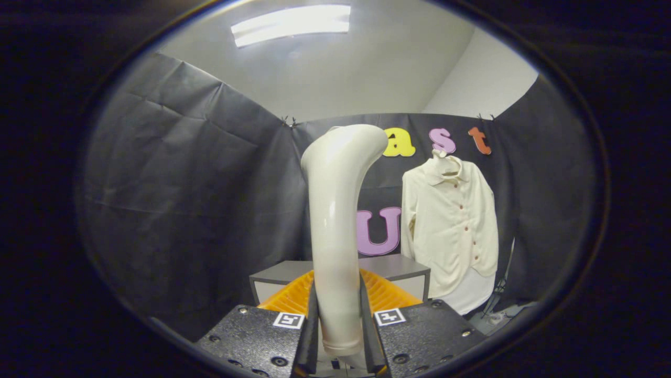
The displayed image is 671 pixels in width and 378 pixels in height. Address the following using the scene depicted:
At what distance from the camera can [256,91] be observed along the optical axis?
1.741 m

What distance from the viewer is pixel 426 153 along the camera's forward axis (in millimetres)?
989

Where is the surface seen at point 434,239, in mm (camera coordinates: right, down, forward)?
(333, 176, 519)

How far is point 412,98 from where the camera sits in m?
2.220

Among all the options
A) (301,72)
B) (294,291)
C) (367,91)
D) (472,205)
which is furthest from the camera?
(367,91)

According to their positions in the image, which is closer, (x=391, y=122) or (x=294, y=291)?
(x=294, y=291)

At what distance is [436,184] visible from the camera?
1.925 ft

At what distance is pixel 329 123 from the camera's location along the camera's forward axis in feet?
3.638

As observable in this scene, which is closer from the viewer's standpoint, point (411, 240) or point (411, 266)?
point (411, 266)

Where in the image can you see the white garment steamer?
[336,220]

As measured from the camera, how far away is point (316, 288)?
10.1 cm

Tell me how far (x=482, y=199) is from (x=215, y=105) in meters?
1.230

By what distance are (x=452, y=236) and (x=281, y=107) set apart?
268.5cm

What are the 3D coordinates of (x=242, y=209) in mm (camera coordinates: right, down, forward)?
(-385, 61, 610)

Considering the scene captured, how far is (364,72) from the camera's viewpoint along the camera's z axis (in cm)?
171.0

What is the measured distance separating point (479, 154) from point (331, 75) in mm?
2030

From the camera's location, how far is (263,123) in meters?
0.807

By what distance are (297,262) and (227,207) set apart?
382 millimetres
